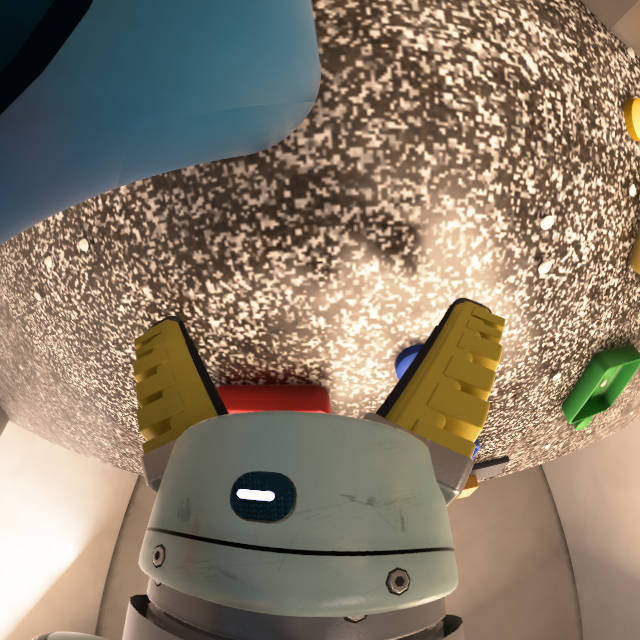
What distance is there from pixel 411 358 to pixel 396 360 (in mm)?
13

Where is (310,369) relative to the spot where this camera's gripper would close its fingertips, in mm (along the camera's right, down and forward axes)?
(-4, 27, 70)

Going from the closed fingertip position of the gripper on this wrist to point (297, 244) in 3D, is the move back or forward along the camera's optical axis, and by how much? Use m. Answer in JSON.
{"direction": "forward", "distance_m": 0.018}

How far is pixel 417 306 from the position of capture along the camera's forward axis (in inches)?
6.11

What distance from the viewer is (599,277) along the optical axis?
0.431 feet

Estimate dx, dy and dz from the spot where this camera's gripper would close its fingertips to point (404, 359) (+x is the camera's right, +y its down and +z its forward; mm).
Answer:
(56, 18, 51)

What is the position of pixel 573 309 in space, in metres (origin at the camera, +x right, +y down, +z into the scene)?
(0.194, -0.008, 0.149)

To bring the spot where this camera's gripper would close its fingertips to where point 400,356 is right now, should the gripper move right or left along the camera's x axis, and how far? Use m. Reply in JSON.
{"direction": "right", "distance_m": 0.055}

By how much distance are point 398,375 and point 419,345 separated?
0.97 inches

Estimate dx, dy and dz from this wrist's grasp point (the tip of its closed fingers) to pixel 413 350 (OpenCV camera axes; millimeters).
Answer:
(62, 13, 50)

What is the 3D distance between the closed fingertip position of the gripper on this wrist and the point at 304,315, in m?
0.04

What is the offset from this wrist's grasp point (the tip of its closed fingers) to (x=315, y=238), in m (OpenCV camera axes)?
(0.000, -0.047, 0.016)

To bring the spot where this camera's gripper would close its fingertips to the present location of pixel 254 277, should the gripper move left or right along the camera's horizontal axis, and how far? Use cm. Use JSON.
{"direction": "left", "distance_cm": 3.3}

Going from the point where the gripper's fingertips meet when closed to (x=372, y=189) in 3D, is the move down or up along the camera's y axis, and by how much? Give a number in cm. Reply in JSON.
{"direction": "up", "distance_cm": 6.8}

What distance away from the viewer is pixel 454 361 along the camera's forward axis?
0.07 metres

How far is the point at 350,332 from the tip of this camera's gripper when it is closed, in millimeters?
54

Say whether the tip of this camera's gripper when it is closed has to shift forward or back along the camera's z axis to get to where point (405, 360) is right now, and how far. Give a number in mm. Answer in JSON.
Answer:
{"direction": "forward", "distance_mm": 51}

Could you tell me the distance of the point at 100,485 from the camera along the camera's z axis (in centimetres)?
123.2

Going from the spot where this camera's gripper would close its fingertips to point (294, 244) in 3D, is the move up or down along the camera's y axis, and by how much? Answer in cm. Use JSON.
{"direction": "up", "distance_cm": 4.5}
